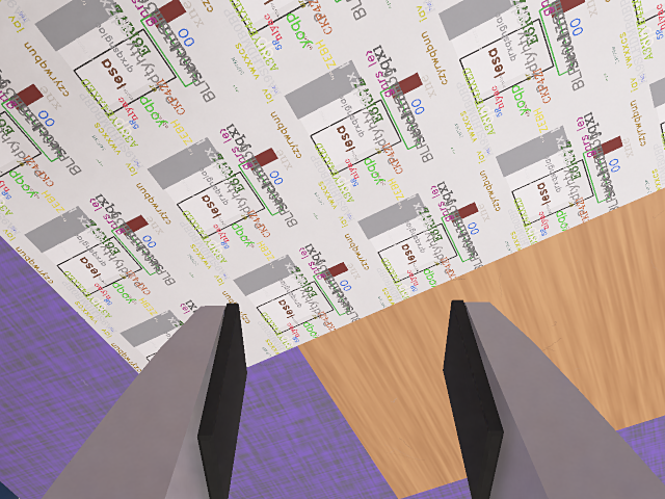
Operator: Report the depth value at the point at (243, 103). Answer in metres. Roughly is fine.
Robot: 0.25 m
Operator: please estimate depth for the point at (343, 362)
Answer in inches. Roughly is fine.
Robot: 13 in
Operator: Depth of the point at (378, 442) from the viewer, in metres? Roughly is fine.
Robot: 0.37 m
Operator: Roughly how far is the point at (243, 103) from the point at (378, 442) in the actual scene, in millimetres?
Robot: 224 mm
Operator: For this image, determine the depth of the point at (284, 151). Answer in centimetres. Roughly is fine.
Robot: 26 cm
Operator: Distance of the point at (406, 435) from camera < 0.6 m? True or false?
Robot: True
